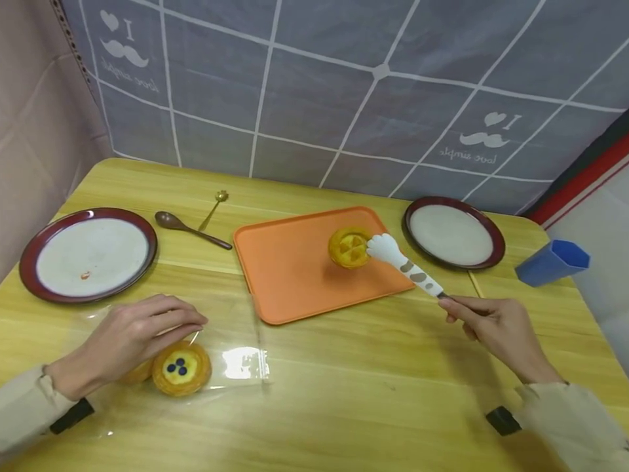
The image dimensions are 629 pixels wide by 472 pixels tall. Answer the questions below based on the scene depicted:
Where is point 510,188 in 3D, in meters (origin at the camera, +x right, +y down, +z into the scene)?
(0.404, -0.111, 0.692)

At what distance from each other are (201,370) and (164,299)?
0.436 ft

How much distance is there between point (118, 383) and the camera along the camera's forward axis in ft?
1.201

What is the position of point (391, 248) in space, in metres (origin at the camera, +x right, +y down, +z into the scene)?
(0.112, 0.021, 0.467)

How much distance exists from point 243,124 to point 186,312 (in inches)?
14.49

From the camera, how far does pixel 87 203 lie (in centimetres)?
53.6

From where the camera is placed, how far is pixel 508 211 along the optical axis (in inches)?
29.75

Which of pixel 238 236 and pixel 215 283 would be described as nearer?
pixel 215 283

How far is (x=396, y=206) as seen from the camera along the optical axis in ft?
2.349

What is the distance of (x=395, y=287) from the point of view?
0.555m

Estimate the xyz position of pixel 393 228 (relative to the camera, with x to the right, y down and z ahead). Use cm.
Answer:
(16.2, -1.8, 65.8)

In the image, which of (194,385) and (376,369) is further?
(376,369)

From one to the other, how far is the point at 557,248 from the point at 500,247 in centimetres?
9.1

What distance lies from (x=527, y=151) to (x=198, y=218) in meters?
0.622

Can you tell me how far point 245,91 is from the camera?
470 mm

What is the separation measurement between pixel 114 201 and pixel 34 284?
202 millimetres

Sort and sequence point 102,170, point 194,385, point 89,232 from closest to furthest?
point 194,385 → point 89,232 → point 102,170

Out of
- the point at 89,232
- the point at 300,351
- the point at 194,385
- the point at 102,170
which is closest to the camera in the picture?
the point at 194,385

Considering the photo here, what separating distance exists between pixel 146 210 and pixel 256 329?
32.2cm

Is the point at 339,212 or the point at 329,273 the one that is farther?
the point at 339,212

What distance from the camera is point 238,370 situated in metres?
0.423

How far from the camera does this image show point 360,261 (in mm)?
481

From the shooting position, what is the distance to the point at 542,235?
0.718 meters
